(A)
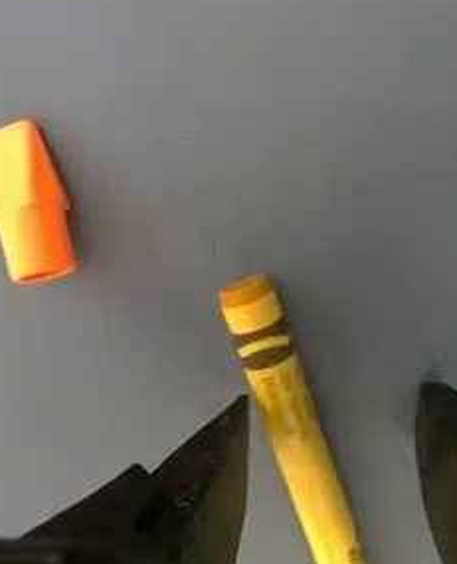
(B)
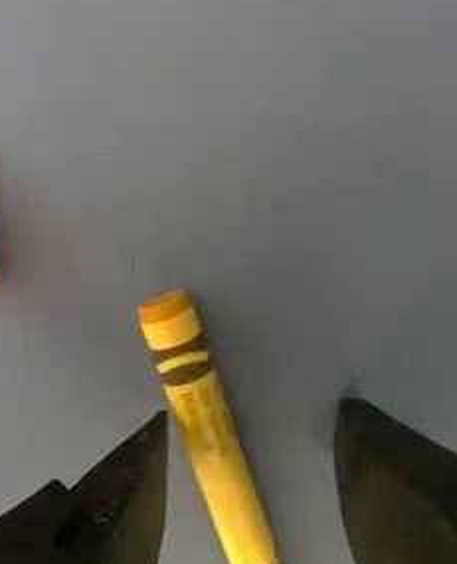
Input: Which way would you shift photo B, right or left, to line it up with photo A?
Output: right
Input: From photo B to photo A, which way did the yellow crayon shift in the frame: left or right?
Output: right
